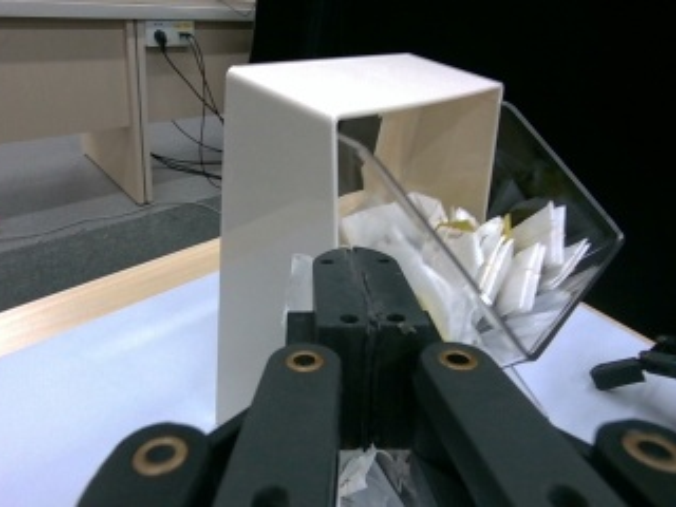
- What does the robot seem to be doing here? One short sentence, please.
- It seems to be working at a white container with a tilted clear front, full of small whitish packets.
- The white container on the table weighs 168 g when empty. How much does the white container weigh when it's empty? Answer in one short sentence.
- The white container weighs 168 g when empty.
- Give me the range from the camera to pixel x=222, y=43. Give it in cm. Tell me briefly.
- Estimated at 158.3 cm.
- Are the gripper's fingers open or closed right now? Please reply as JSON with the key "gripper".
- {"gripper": "closed"}
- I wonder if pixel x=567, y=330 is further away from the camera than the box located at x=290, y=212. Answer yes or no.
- yes
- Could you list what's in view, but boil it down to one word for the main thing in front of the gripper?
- Box
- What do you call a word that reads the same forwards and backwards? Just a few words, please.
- A palindrome
